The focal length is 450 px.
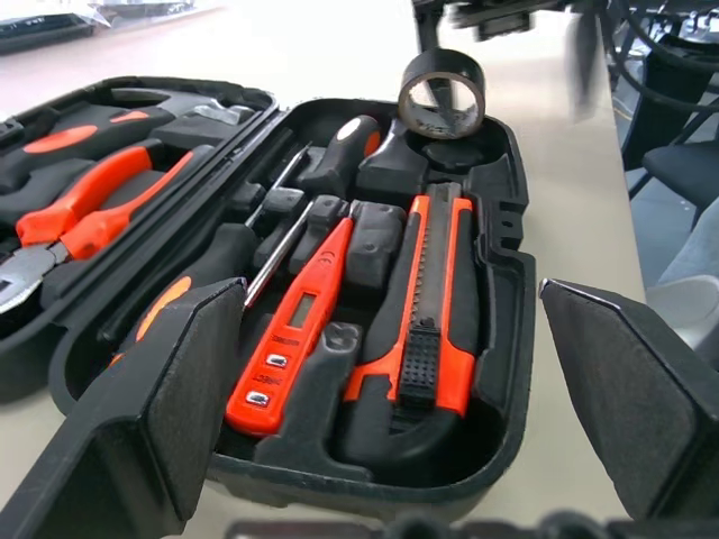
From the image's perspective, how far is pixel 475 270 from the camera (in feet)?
0.560

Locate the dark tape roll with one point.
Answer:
(444, 94)

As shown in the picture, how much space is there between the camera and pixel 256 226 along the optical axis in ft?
0.648

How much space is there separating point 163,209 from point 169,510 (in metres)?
0.152

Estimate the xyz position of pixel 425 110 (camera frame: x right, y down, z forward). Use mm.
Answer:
(40, -96, 261)

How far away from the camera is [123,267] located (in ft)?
0.554

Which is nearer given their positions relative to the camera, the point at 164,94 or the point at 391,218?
the point at 391,218

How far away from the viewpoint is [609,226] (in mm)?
235

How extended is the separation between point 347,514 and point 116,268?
0.122 meters

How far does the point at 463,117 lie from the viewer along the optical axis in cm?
25.5

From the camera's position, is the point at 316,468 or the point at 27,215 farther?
the point at 27,215

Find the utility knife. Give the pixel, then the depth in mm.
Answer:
(427, 304), 156 mm

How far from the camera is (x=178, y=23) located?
1.831 ft

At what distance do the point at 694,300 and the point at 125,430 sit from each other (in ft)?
1.380

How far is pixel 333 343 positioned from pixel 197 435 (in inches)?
3.04

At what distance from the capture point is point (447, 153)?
250 millimetres

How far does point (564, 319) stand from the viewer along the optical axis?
9.3 cm

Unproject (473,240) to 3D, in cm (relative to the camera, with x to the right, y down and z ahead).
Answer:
(4.8, -1.3, 18.4)

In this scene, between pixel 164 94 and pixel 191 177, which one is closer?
pixel 191 177
